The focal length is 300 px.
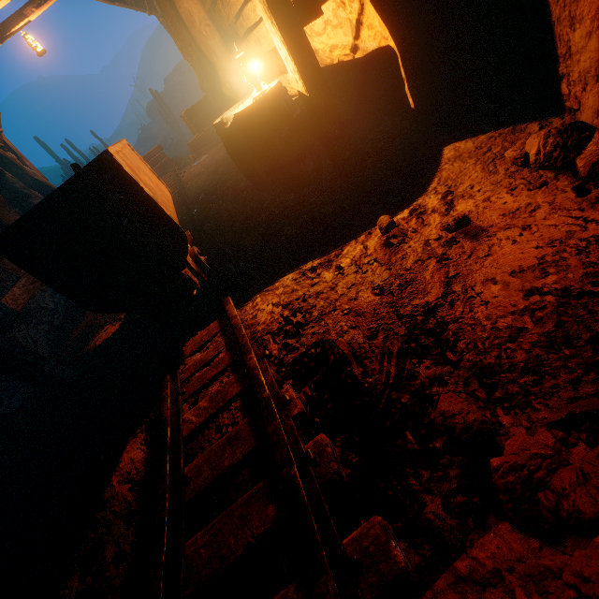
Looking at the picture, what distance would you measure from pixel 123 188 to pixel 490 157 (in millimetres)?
2685

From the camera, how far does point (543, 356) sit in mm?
1254

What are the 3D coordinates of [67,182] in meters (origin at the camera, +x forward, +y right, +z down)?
(1.94, -1.50, -0.76)

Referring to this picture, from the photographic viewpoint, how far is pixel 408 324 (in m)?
1.66

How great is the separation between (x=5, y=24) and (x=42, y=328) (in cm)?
700

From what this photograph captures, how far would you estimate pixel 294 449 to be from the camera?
4.65 ft

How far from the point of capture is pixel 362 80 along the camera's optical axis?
3.61 metres

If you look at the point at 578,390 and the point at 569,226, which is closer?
the point at 578,390

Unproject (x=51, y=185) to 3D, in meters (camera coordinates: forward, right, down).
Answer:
(7.26, -6.00, -2.76)

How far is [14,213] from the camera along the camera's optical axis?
15.3 feet

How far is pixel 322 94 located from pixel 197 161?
686 centimetres

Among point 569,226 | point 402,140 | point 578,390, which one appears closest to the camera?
point 578,390

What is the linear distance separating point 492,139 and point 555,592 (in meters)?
2.72

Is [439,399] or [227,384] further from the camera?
[227,384]

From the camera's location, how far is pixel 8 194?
5.82m

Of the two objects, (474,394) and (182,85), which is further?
(182,85)

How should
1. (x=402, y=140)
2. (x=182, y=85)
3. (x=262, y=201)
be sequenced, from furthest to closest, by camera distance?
(x=182, y=85) → (x=262, y=201) → (x=402, y=140)

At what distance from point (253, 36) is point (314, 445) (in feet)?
15.2

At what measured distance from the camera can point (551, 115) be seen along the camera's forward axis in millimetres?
2166

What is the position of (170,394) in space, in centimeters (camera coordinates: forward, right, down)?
(222, -95, 70)

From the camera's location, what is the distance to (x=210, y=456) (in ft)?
5.60

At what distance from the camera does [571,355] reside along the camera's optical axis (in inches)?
48.0

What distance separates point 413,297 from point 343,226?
1.12 m
